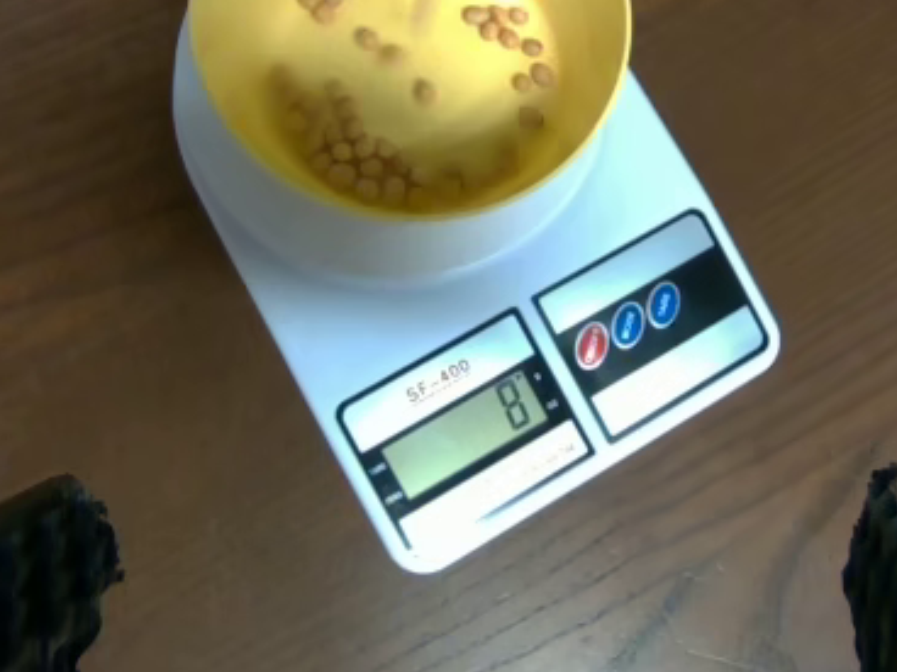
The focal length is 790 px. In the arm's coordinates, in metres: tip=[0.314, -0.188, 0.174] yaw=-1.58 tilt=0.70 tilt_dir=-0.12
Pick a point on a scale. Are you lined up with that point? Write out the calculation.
Scale: at (371, 315)
Spot straight below the gripper: (433, 483)
Offset right in the picture ~ -0.021 m
Offset up in the picture ~ 0.052 m
Picture right, in the arm's axes = (cos(yaw), sin(yaw)) = (cos(-1.58), sin(-1.58)) = (-0.009, -1.000)
Picture up, in the arm's axes = (-sin(yaw), cos(yaw)) = (1.000, -0.009)
Move = offset right * picture right + offset up * picture up = -0.021 * (-0.009, -1.000) + 0.052 * (1.000, -0.009) = (0.052, 0.021) m
Goal = tip + move = (0.314, -0.188) + (0.052, 0.021) = (0.366, -0.167) m
Distance to move = sqrt(0.052**2 + 0.021**2) = 0.056 m
Lined up (within 0.02 m)? 0.056 >= 0.02, so no
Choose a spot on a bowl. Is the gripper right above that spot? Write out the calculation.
Bowl: at (249, 15)
Spot straight below the gripper: (433, 483)
Offset right in the picture ~ -0.059 m
Offset up in the picture ~ 0.132 m
Picture right, in the arm's axes = (cos(yaw), sin(yaw)) = (cos(-1.58), sin(-1.58)) = (-0.009, -1.000)
Picture up, in the arm's axes = (-sin(yaw), cos(yaw)) = (1.000, -0.009)
Move = offset right * picture right + offset up * picture up = -0.059 * (-0.009, -1.000) + 0.132 * (1.000, -0.009) = (0.133, 0.058) m
Goal = tip + move = (0.314, -0.188) + (0.133, 0.058) = (0.447, -0.130) m
Distance to move = sqrt(0.133**2 + 0.058**2) = 0.145 m
Lined up (within 0.02 m)? 0.145 >= 0.02, so no
